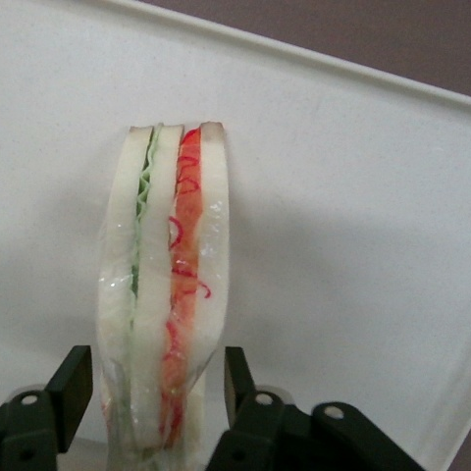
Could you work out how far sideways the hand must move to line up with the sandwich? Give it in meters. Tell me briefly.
From here, 0.004m to the right.

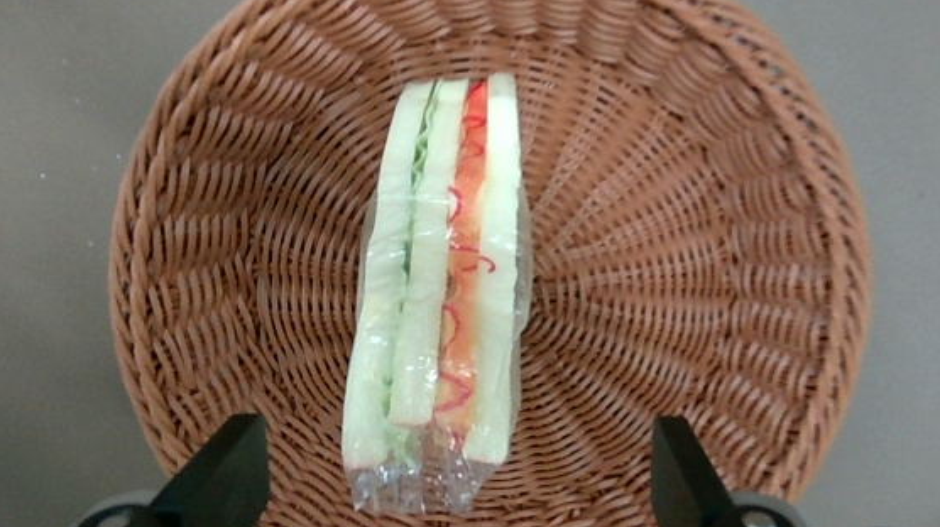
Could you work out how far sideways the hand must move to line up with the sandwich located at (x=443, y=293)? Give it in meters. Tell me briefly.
From here, 0.009m to the left.

